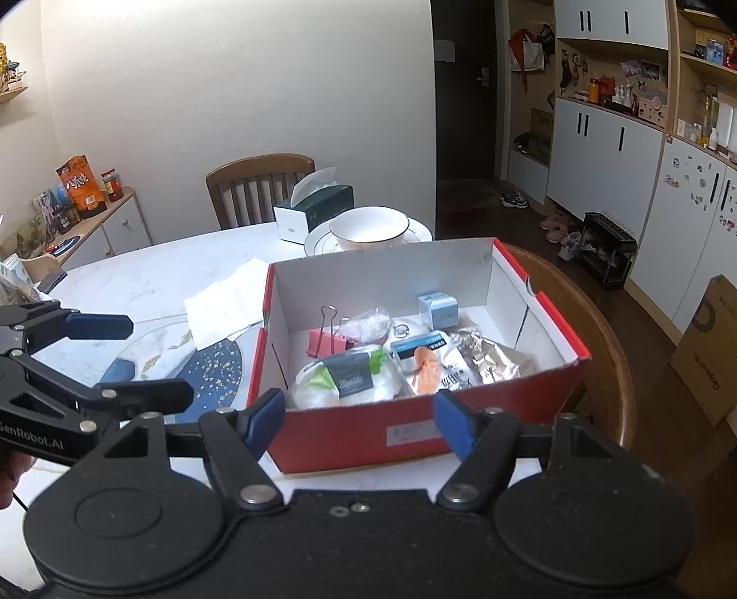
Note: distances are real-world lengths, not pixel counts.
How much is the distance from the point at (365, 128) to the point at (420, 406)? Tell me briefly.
About 124.8 cm, straight-line.
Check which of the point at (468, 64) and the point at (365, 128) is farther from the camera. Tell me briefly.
The point at (468, 64) is farther.
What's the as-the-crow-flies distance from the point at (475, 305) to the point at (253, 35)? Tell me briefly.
They're about 122.0 cm apart.
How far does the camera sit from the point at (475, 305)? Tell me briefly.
About 46.2 cm.
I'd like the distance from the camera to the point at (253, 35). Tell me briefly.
Around 89.1 cm.
